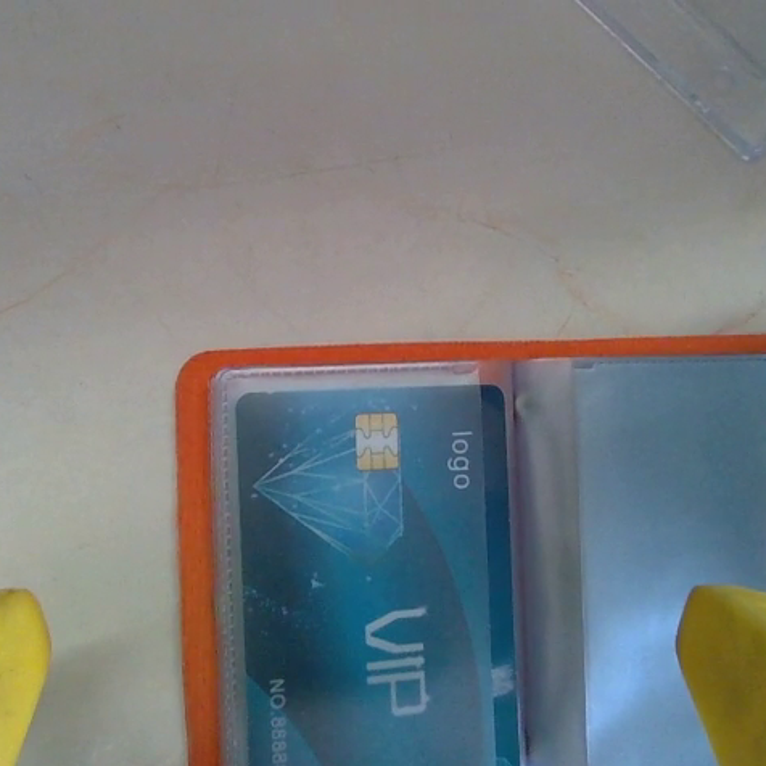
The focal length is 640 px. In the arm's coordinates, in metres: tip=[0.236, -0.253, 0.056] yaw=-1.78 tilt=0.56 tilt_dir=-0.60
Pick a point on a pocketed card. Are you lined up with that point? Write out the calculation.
Pocketed card: at (375, 615)
Where the gripper would land: (326, 577)
Offset right in the picture ~ 0.009 m
Offset up in the picture ~ -0.008 m
Picture right, in the arm's axes = (cos(yaw), sin(yaw)) = (cos(-1.78), sin(-1.78)) = (-0.208, -0.978)
Picture up, in the arm's axes = (-sin(yaw), cos(yaw)) = (0.978, -0.208)
Move = offset right * picture right + offset up * picture up = 0.009 * (-0.208, -0.978) + (-0.008) * (0.978, -0.208) = (-0.010, -0.007) m
Target = tip + move = (0.236, -0.253) + (-0.010, -0.007) = (0.226, -0.260) m
Distance to move = sqrt((-0.010)**2 + (-0.007)**2) = 0.012 m
Lined up (within 0.02 m)? 0.012 < 0.02, so yes
